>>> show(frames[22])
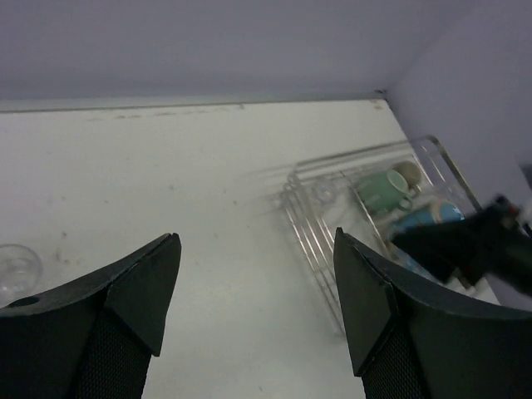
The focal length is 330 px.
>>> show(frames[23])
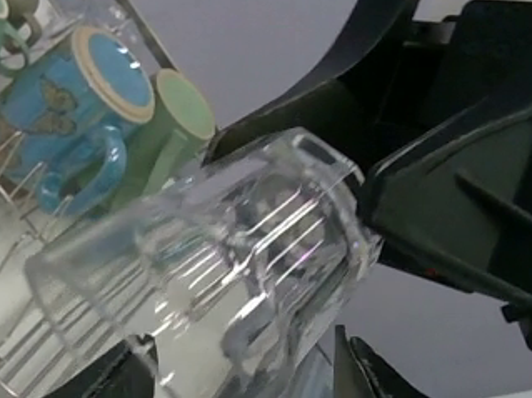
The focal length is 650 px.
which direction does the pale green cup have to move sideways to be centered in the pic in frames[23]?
right
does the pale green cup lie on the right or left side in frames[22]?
right
